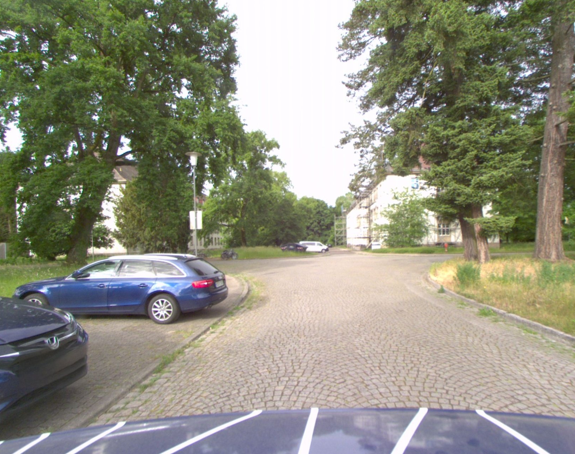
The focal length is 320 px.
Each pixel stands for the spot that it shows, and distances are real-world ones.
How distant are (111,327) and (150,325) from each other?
772 mm

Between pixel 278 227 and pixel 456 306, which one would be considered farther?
pixel 278 227

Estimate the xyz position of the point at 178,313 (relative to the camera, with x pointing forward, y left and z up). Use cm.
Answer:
(674, 219, -179)

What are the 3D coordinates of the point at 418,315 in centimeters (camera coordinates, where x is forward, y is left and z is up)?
(706, -305, -205)

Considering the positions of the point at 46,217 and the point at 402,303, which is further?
the point at 46,217

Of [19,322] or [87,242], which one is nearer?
[19,322]

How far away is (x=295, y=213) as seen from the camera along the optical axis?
7419 cm

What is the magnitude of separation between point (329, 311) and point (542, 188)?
11.5 meters

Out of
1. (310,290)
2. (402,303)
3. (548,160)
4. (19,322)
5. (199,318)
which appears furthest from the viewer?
(548,160)

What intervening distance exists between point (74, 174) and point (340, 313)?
65.7 feet

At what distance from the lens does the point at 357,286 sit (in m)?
11.9

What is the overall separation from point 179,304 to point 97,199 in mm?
15665

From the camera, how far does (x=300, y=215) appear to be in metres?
73.9

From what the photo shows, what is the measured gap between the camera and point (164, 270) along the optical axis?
23.3 feet

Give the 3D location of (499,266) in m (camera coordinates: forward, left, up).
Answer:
(12.24, -8.66, -1.60)

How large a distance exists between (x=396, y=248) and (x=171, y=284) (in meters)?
37.8

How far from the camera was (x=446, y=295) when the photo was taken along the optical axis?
9.33 metres

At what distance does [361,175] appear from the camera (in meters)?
17.8

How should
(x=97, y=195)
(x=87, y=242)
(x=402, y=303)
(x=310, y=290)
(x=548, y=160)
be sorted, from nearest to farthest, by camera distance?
1. (x=402, y=303)
2. (x=310, y=290)
3. (x=548, y=160)
4. (x=97, y=195)
5. (x=87, y=242)

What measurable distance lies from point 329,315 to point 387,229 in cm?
3651

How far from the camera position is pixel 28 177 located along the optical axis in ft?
80.6

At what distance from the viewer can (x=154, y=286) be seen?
272 inches

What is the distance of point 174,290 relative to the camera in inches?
270
